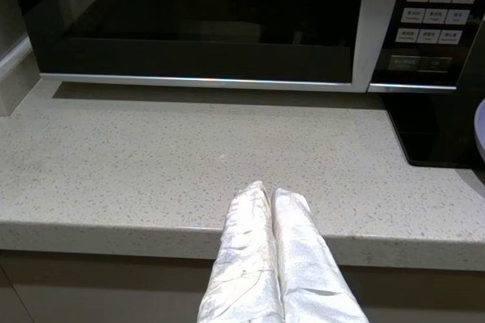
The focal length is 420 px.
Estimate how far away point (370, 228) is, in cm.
36.1
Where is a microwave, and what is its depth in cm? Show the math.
Location: (360, 39)
Endpoints: (29, 39), (474, 39)
Size in the image = 474 − 29 = 445 px
Real size ≈ 48.7 cm
Depth = focal length × real size / size in the image = 420 × 48.7 / 445 = 46.0 cm
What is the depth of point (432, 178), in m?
0.41
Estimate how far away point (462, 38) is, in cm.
43.7
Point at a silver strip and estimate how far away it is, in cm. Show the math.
Location: (378, 87)
Endpoints: (368, 88), (456, 88)
Size in the image = 456 − 368 = 88 px
Real size ≈ 9.8 cm
Depth = focal length × real size / size in the image = 420 × 9.8 / 88 = 46.8 cm
